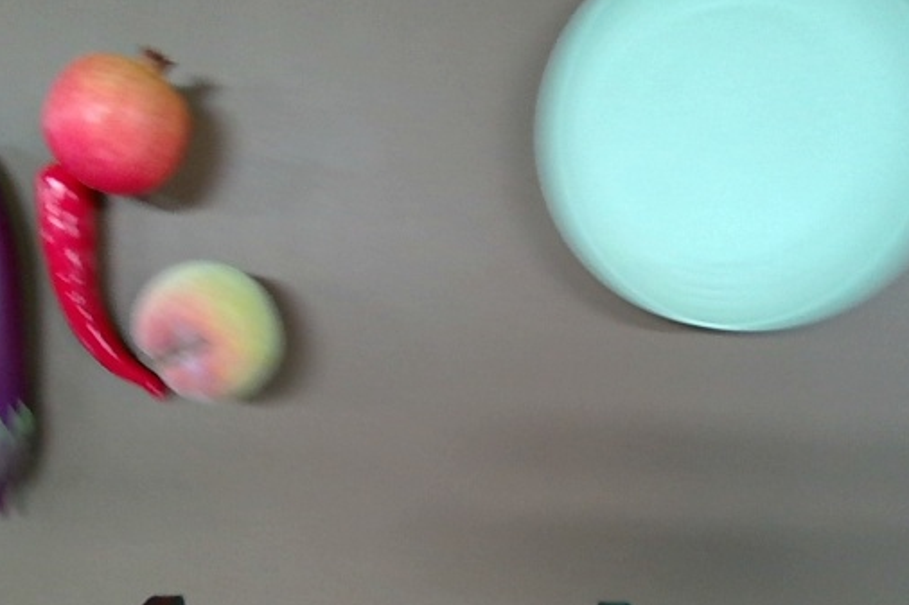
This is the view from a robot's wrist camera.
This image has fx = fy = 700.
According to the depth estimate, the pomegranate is 382 millimetres from the camera.
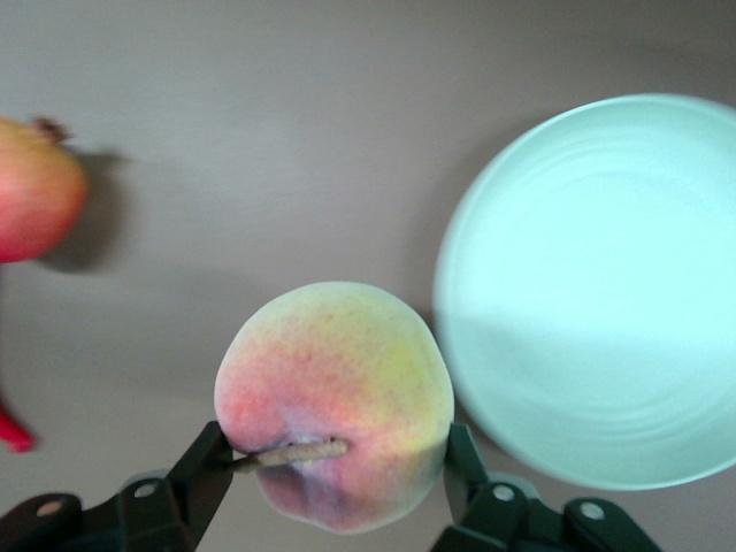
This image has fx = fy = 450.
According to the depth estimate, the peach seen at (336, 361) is 130 millimetres from the camera.
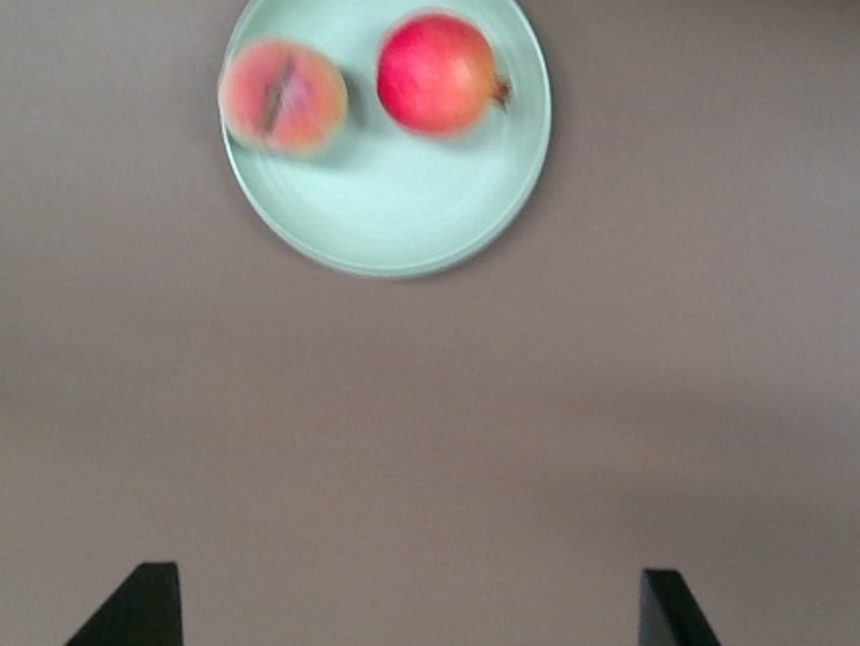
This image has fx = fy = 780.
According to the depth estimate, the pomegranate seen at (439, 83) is 476 millimetres from the camera.
